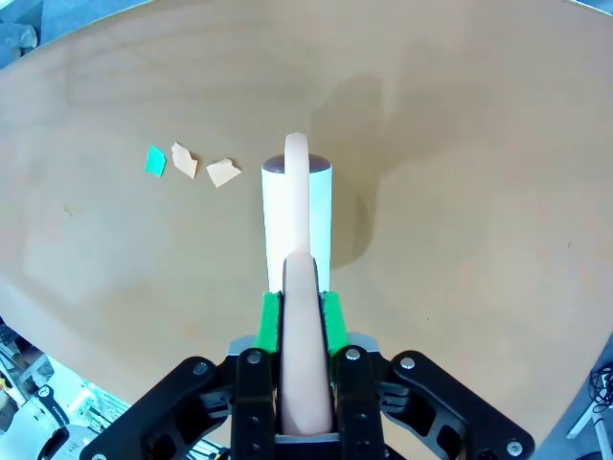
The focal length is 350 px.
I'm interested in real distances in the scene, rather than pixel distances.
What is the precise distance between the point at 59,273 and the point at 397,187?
1.672ft

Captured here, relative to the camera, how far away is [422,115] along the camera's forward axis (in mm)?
222

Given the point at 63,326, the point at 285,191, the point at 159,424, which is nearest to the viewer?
the point at 159,424

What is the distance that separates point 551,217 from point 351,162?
0.161m

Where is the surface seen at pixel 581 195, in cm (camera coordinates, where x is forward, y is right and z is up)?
(20.2, 20.9, 3.1)

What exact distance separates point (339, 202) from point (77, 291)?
0.436 metres

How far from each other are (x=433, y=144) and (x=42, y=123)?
18.32 inches

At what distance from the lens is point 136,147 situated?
310 mm

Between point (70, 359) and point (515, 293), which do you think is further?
point (70, 359)

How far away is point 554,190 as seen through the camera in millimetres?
209

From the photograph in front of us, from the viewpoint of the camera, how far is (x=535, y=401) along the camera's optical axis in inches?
11.20

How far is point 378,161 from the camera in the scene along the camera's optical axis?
0.806 feet

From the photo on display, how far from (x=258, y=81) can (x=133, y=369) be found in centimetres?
46.8

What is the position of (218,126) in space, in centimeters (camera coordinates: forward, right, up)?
(27.6, -7.5, 9.2)

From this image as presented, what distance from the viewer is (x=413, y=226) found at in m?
0.258

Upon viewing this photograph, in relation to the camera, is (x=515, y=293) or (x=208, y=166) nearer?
(x=515, y=293)

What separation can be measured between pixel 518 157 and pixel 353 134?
12.3 centimetres

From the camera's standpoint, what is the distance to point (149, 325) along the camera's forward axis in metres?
0.411

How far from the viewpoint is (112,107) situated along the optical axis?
30.2 centimetres

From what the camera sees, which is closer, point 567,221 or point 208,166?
point 567,221

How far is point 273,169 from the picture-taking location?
0.202 metres

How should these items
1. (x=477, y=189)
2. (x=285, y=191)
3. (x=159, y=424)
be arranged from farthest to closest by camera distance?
(x=477, y=189) > (x=285, y=191) > (x=159, y=424)

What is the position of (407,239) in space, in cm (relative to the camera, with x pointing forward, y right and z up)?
(26.3, 7.9, -0.3)
